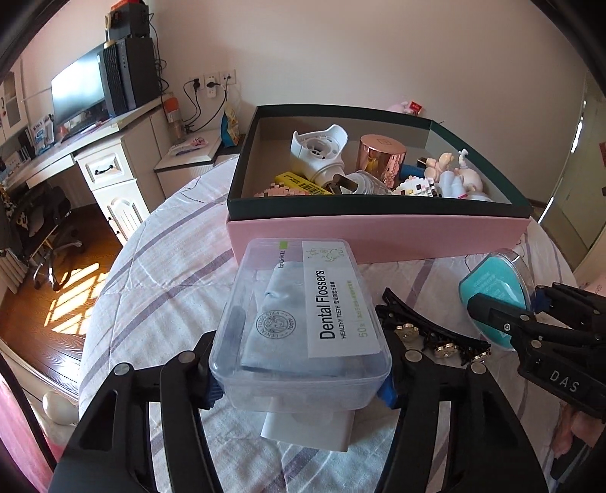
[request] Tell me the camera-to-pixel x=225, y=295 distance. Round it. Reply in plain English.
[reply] The distance between the lens and pixel x=225, y=295 is 14 cm.
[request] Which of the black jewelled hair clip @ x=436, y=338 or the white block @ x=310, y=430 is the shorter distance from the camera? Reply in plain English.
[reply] Checking the black jewelled hair clip @ x=436, y=338 against the white block @ x=310, y=430, the one with less depth is the white block.
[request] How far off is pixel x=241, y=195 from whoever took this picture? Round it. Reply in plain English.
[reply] Seen from the camera, pixel x=241, y=195 lies at a depth of 15 cm.
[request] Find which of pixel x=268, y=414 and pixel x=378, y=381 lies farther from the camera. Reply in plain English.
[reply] Of pixel x=268, y=414 and pixel x=378, y=381, the more distant from the viewpoint is pixel x=268, y=414.
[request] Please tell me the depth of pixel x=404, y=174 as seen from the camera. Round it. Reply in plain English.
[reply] The range from the camera to pixel x=404, y=174 is 24 cm.
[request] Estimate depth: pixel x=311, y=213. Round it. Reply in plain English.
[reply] Pixel x=311, y=213 has a depth from the camera of 13 cm.
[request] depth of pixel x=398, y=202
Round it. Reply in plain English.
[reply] In this image, the depth of pixel x=398, y=202 is roughly 13 cm.
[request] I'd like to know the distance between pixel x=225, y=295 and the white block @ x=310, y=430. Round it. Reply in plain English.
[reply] Between pixel x=225, y=295 and the white block @ x=310, y=430, the distance is 10 cm.
